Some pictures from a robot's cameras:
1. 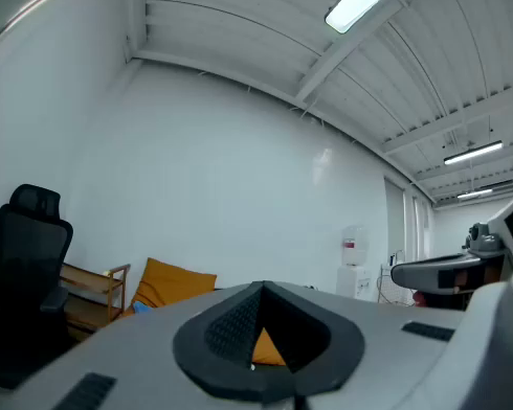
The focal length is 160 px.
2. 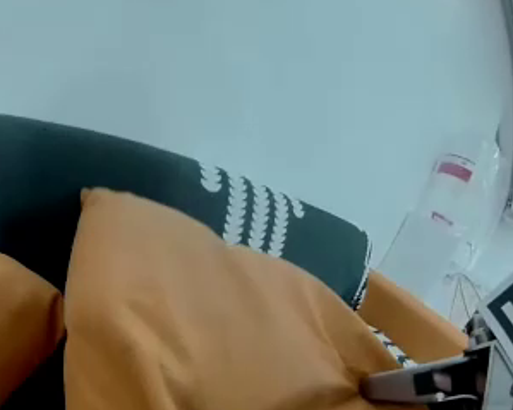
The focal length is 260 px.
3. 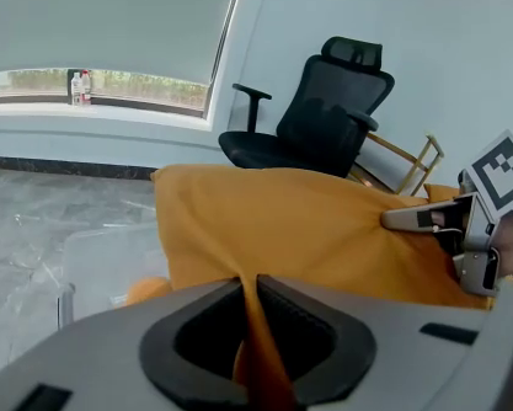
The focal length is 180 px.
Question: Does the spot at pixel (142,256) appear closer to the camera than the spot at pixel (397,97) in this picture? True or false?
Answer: true

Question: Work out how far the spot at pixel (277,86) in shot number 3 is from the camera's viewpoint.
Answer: About 0.95 m from the camera.

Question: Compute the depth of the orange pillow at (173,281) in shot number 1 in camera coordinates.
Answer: Around 0.94 m.

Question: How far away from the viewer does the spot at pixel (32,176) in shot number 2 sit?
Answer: It's about 0.26 m away.

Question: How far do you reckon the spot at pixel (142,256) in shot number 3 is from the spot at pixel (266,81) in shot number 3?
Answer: Around 1.09 m.

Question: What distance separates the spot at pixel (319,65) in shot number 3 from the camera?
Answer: Looks like 0.87 m.

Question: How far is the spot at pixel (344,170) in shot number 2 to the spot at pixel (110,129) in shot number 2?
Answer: Best guess: 0.60 m.

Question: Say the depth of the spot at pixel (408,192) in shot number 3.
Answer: Close to 0.92 m.

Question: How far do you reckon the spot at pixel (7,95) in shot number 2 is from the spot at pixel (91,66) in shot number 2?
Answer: They're about 0.13 m apart.

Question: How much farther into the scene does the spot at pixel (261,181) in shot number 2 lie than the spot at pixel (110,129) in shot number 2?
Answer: My estimate is 0.21 m.

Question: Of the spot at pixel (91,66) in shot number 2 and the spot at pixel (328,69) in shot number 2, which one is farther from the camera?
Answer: That would be the spot at pixel (328,69) in shot number 2.

